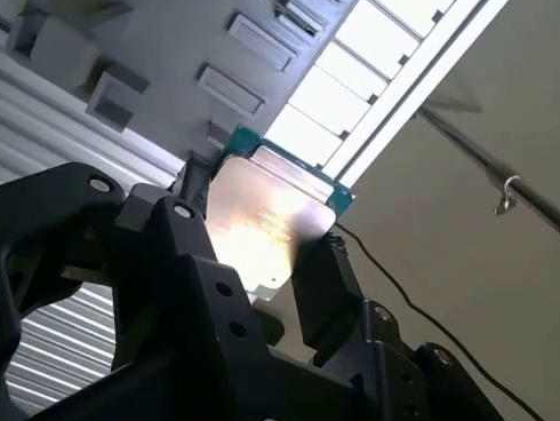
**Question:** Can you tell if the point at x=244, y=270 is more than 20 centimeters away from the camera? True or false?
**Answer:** False.

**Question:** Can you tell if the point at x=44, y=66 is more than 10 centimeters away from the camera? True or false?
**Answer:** True.

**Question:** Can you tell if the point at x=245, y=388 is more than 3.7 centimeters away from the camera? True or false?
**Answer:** True.

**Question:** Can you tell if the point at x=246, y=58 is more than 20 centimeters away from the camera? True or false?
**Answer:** True.

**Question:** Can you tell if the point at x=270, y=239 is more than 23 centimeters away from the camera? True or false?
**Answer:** False.

